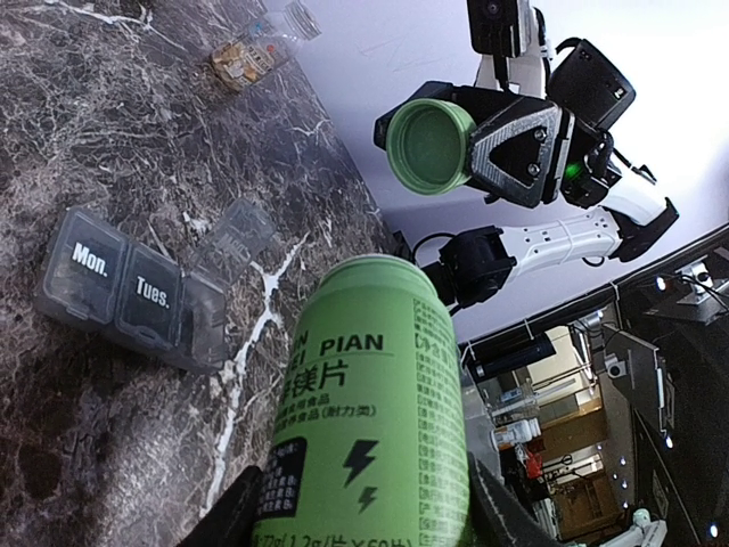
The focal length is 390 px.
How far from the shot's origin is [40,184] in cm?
12.0

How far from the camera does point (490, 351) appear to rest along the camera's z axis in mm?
782

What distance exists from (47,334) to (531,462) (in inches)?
159.00

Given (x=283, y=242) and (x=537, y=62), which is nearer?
(x=537, y=62)

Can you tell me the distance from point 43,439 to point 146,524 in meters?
0.05

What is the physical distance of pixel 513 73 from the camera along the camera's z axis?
220mm

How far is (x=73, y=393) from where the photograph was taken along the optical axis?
10.8cm

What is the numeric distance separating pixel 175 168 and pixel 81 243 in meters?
0.11

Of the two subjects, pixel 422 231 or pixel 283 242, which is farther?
pixel 422 231

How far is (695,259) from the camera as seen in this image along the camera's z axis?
606 millimetres

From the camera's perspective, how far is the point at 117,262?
0.12 m

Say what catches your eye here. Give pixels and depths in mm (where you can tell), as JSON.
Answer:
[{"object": "small clear bottle", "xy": [245, 63]}, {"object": "cap", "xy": [431, 146], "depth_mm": 197}, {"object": "containers", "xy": [125, 291], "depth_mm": 124}]

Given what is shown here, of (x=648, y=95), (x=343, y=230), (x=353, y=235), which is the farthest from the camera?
(x=648, y=95)

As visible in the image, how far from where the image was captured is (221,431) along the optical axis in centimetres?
16.6

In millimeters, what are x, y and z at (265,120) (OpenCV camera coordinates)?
(-89, -154, 362)

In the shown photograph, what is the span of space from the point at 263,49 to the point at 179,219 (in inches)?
7.36

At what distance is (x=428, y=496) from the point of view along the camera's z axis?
0.06 m

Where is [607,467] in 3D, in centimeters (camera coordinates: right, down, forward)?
(341.5, 259.7, 407.2)
